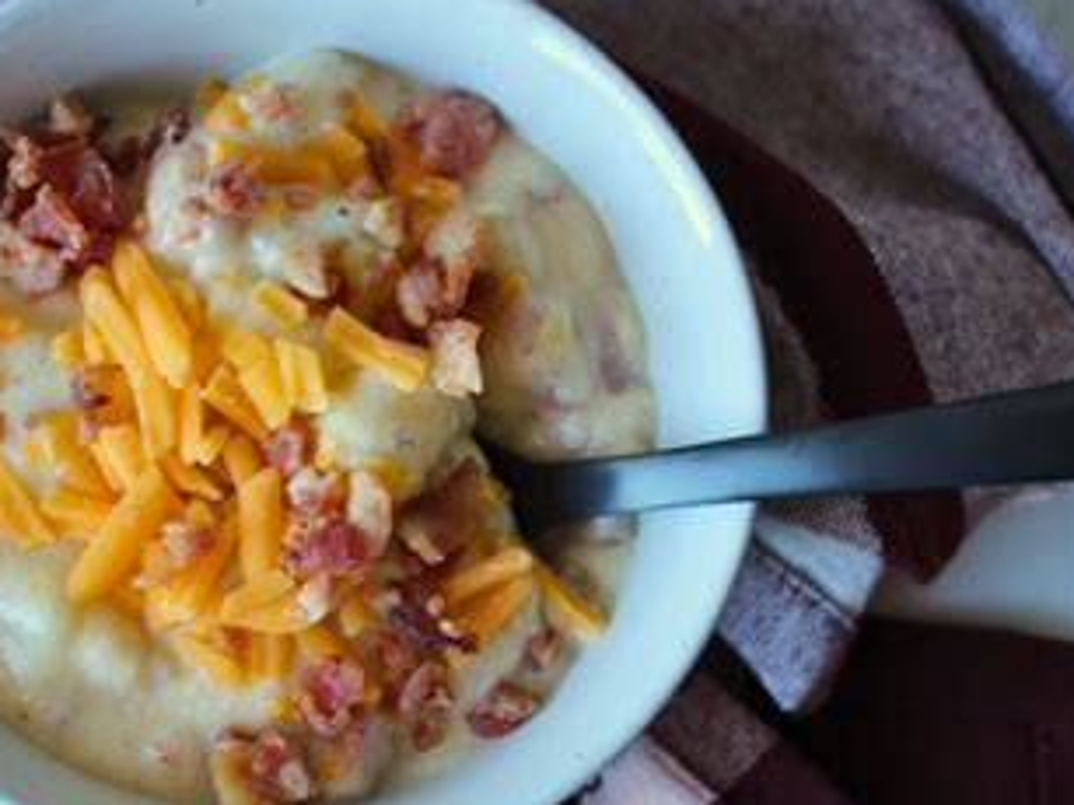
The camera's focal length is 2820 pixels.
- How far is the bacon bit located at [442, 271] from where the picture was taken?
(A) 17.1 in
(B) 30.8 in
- A
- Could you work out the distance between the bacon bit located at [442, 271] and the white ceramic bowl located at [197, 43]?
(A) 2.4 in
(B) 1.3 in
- A
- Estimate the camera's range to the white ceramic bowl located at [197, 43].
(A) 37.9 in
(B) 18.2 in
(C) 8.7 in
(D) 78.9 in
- B
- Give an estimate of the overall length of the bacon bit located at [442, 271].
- 0.7 in
